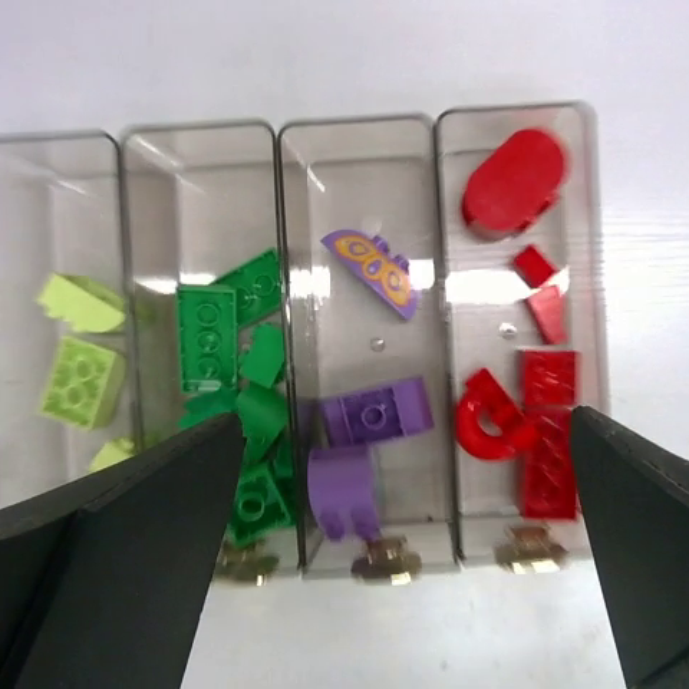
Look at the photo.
Between the purple lego at <385, 412> and the small green lego at <88, 372>, the end effector is closest to the purple lego.
The left/right displacement of the purple brick at <340, 472> relative to the tool tip is 0.037 metres to the left.
The approach-axis offset between the TCP and the purple brick at <340, 472> is 0.056 metres.
The Euclidean distance from the gripper fingertips to the red round lego at <513, 187> is 0.196 metres.
